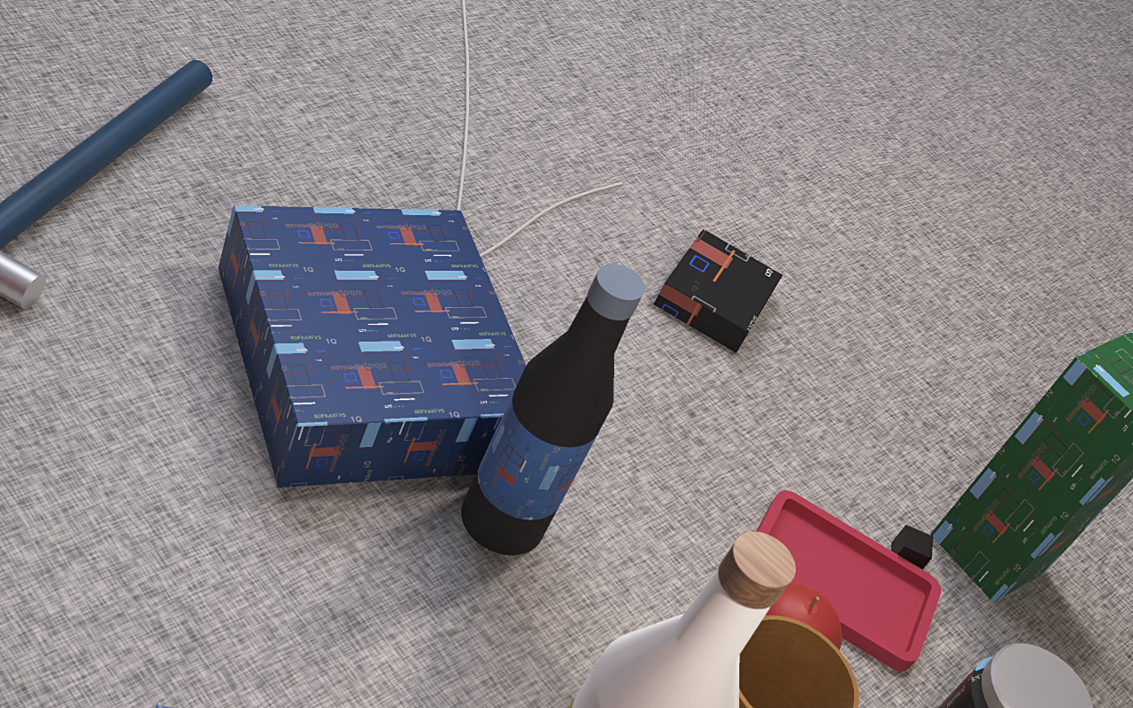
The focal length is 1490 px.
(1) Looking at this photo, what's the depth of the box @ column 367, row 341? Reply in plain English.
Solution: It's 1.010 metres away.
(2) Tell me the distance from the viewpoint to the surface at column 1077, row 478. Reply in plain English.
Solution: 1.047 metres, roughly.
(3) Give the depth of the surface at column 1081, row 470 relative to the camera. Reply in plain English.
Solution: The depth is 1.043 metres.
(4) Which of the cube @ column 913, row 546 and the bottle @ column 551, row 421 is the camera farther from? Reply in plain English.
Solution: It would be the cube.
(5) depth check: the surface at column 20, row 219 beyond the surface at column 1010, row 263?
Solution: nope
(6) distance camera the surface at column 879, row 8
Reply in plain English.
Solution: That's 1.763 metres.
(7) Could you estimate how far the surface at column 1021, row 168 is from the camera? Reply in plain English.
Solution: The camera is 1.610 metres from the surface at column 1021, row 168.
